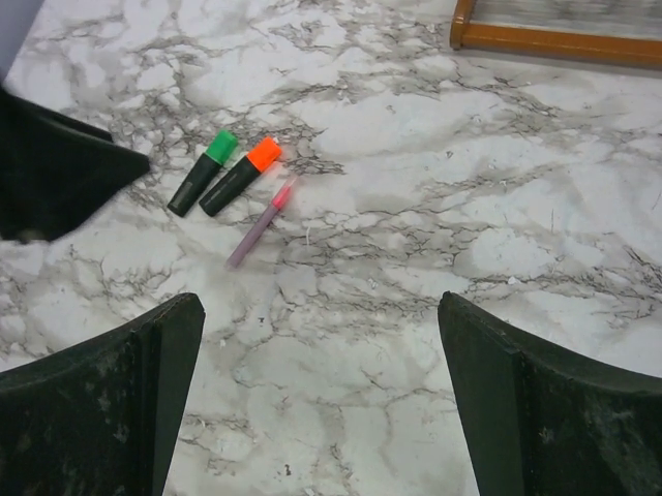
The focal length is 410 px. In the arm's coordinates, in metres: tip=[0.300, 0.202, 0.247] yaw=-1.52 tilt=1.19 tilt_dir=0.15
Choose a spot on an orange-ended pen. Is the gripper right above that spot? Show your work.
Orange-ended pen: pixel (263, 155)
Spot straight below the gripper: (392, 347)
Error right in the picture ≈ -0.122 m
Error up in the picture ≈ 0.198 m
Picture right, in the arm's axes = (cos(yaw), sin(yaw)) = (cos(-1.52), sin(-1.52)) = (0.051, -0.999)
Picture up, in the arm's axes = (-sin(yaw), cos(yaw)) = (0.999, 0.051)
Move = error right × picture right + error up × picture up = -0.122 × (0.051, -0.999) + 0.198 × (0.999, 0.051) = (0.192, 0.132) m
Goal = tip + move = (0.300, 0.202) + (0.192, 0.132) = (0.492, 0.334) m
Length of the move = √(0.192² + 0.132²) = 0.233 m
Lined up (within 0.02 m)? 0.233 ≥ 0.02, so no
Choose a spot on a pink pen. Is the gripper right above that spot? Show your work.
Pink pen: pixel (281, 196)
Spot straight below the gripper: (392, 347)
Error right in the picture ≈ -0.102 m
Error up in the picture ≈ 0.151 m
Picture right, in the arm's axes = (cos(yaw), sin(yaw)) = (cos(-1.52), sin(-1.52)) = (0.051, -0.999)
Picture up, in the arm's axes = (-sin(yaw), cos(yaw)) = (0.999, 0.051)
Move = error right × picture right + error up × picture up = -0.102 × (0.051, -0.999) + 0.151 × (0.999, 0.051) = (0.146, 0.110) m
Goal = tip + move = (0.300, 0.202) + (0.146, 0.110) = (0.446, 0.312) m
Length of the move = √(0.146² + 0.110²) = 0.183 m
Lined up (within 0.02 m)? 0.183 ≥ 0.02, so no
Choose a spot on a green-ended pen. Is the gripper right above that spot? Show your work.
Green-ended pen: pixel (217, 154)
Spot straight below the gripper: (392, 347)
Error right in the picture ≈ -0.177 m
Error up in the picture ≈ 0.208 m
Picture right, in the arm's axes = (cos(yaw), sin(yaw)) = (cos(-1.52), sin(-1.52)) = (0.051, -0.999)
Picture up, in the arm's axes = (-sin(yaw), cos(yaw)) = (0.999, 0.051)
Move = error right × picture right + error up × picture up = -0.177 × (0.051, -0.999) + 0.208 × (0.999, 0.051) = (0.199, 0.187) m
Goal = tip + move = (0.300, 0.202) + (0.199, 0.187) = (0.499, 0.389) m
Length of the move = √(0.199² + 0.187²) = 0.273 m
Lined up (within 0.02 m)? 0.273 ≥ 0.02, so no
